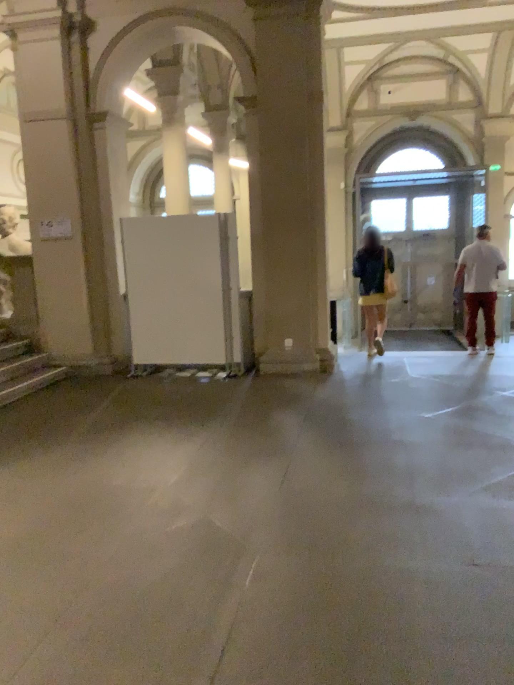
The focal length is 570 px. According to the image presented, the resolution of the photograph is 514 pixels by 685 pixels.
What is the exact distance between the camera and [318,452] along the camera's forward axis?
4.20m

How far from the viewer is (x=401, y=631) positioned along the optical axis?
222 cm

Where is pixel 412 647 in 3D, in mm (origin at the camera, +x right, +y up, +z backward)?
(575, -1146, -2131)

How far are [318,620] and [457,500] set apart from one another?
1.36m

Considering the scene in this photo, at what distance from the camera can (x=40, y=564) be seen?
2.80 m

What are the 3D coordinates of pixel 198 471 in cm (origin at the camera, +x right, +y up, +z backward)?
(-41, -90, -393)

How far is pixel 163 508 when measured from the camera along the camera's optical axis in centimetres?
337

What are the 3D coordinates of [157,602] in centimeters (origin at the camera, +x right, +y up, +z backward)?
(-43, -113, -247)

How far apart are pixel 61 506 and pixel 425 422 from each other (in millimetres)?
2883

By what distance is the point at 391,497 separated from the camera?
11.1ft

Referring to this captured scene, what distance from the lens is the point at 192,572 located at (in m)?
2.69

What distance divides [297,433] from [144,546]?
6.39 feet

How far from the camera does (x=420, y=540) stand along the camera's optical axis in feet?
9.45

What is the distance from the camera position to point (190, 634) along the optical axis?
2.26m

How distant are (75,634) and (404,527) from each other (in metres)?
1.69

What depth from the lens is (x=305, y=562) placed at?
2.73 m
